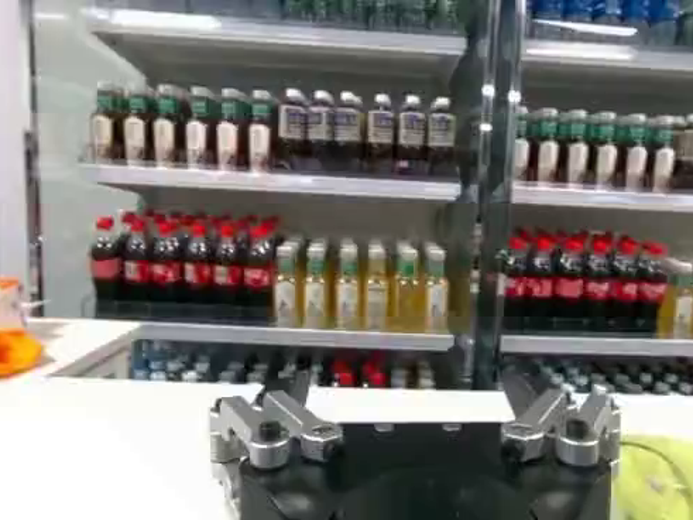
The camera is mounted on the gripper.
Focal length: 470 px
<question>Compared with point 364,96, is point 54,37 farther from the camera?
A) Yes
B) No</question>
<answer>B)</answer>
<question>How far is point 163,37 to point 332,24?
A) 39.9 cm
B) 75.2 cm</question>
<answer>A)</answer>
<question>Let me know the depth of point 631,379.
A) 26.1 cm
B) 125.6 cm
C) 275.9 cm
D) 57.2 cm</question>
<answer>B)</answer>
